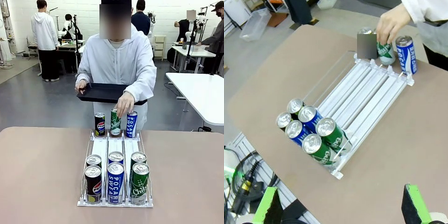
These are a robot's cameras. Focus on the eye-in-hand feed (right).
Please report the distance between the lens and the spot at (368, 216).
52.8 centimetres
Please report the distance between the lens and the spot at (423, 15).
55.1 centimetres
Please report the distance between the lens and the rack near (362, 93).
73.1 centimetres
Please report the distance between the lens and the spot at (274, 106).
87.4 centimetres
